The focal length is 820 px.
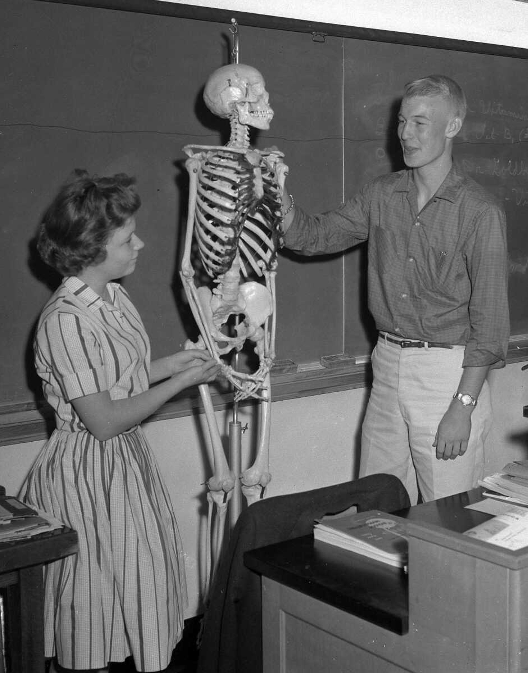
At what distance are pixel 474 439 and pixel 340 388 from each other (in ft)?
2.57

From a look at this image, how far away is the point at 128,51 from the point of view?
267 cm

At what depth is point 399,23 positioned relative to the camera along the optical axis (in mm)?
3541

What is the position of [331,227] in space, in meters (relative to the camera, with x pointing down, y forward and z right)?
(-0.39, 2.89, 0.24)

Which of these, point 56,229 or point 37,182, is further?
point 37,182

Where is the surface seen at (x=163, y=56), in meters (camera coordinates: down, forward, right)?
(-0.94, 2.74, -0.34)

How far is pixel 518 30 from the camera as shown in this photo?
4.02 meters

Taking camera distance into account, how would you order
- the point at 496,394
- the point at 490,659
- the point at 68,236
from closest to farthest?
the point at 490,659 → the point at 68,236 → the point at 496,394

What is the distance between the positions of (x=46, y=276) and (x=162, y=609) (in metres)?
1.09

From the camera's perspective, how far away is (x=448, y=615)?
1444 mm

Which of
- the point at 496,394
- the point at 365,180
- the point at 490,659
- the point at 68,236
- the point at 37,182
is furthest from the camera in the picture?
the point at 496,394

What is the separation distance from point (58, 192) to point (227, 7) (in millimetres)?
1021

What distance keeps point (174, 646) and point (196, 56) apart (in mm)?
1898

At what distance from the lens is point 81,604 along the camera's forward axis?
212 centimetres

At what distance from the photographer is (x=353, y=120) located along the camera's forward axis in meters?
3.25

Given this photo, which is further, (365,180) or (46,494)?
(365,180)

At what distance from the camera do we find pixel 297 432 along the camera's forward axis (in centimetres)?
334

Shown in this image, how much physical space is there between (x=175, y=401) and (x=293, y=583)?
4.13ft

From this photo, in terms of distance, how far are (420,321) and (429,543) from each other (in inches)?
53.8

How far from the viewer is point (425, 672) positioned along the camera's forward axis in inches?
60.2

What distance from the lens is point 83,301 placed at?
2.10 meters

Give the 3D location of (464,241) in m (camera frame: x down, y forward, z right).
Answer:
(-0.31, 2.65, 0.65)
